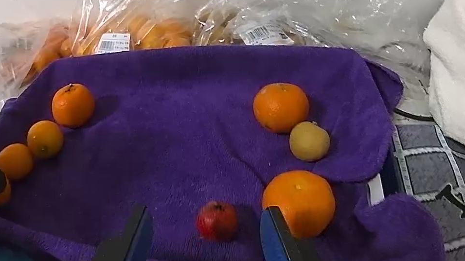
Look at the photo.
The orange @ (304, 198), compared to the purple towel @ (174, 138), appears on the right side in the image.
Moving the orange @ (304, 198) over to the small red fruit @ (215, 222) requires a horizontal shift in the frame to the left.
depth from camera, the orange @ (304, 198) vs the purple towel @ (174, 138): closer
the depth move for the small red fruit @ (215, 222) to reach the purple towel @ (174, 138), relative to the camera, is farther
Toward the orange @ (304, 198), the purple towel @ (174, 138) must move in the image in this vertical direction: down.
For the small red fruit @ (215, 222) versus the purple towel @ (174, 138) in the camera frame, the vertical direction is down.
